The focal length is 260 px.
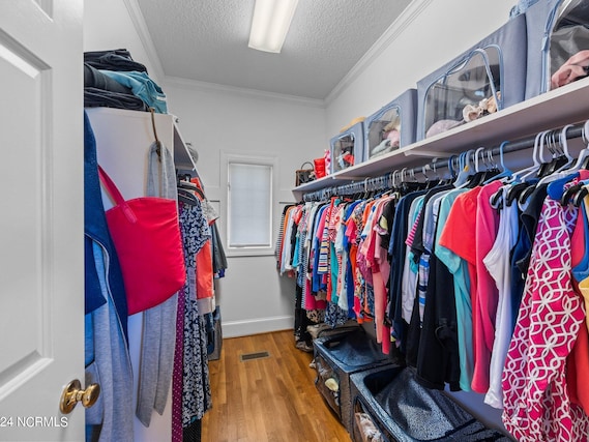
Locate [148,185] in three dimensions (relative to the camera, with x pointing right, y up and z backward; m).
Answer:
(-0.52, 0.13, -0.95)

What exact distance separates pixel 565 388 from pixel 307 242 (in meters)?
1.68

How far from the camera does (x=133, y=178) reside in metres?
0.94

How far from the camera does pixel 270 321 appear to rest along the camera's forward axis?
120 inches

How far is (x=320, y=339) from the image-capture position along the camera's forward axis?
2.11m

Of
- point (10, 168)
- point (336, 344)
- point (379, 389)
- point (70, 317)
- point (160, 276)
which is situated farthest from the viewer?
point (336, 344)

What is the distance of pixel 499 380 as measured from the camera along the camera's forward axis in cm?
68

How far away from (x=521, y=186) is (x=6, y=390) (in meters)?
1.21

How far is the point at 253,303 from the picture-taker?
118 inches

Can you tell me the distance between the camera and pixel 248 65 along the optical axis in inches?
97.6

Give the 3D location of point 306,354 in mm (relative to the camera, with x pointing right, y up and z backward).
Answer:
(133, -1320, -2547)

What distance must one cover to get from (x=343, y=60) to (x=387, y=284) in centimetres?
211

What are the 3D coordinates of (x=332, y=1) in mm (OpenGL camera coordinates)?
(262, 1464, -1713)

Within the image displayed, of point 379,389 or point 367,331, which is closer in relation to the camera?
point 379,389

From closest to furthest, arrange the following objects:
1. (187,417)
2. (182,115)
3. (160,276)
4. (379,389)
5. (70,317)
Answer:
(70,317) → (160,276) → (187,417) → (379,389) → (182,115)

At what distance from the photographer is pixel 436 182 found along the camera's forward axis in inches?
48.5

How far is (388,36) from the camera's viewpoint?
6.45ft

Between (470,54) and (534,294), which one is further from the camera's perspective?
(470,54)

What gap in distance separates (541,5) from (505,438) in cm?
170

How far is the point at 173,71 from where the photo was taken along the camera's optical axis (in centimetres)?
262

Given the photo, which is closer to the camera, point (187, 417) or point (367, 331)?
point (187, 417)

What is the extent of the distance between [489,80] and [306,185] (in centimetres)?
182

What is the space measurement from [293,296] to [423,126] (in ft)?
8.02
